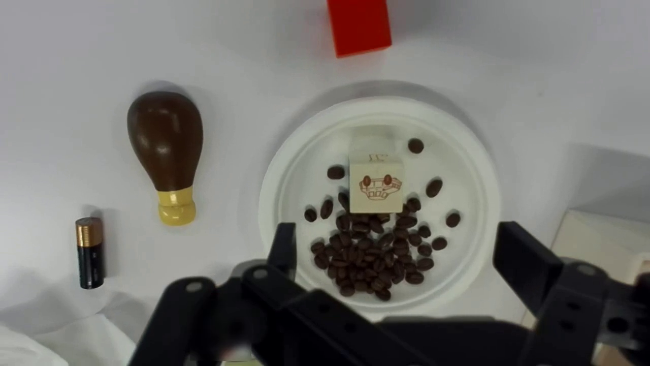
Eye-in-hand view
Would nudging the camera leftward bring the battery @ <91, 253> closer to the middle of the view?

yes

Answer false or true: the cream letter cube @ <377, 187> is to the right of the battery @ <91, 253>.

true

If this image were a map with north pointing up, which of the red cube @ <359, 28> or the battery @ <91, 253> would lie further north?

the red cube

